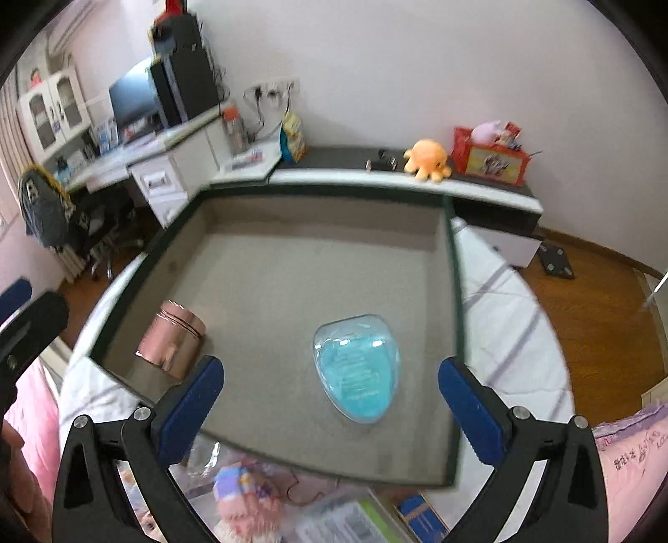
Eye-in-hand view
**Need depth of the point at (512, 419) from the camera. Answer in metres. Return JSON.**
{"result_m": 0.06}

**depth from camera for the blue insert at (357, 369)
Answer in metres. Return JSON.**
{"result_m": 0.18}

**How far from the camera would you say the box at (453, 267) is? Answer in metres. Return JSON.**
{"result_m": 0.17}

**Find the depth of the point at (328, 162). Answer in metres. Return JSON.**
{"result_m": 1.05}

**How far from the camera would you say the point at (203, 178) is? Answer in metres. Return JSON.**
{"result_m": 1.00}

